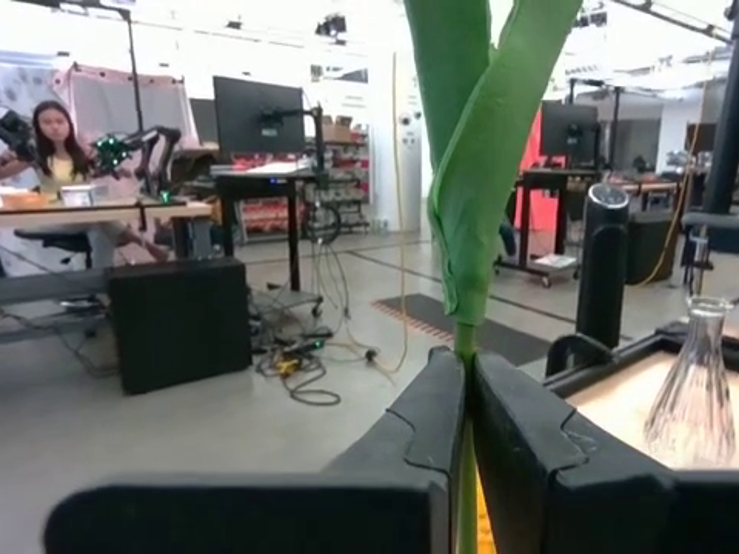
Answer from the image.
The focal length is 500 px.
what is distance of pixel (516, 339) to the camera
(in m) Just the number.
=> 2.9
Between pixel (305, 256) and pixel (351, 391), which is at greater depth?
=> pixel (305, 256)
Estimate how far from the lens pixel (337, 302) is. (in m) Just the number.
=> 3.8
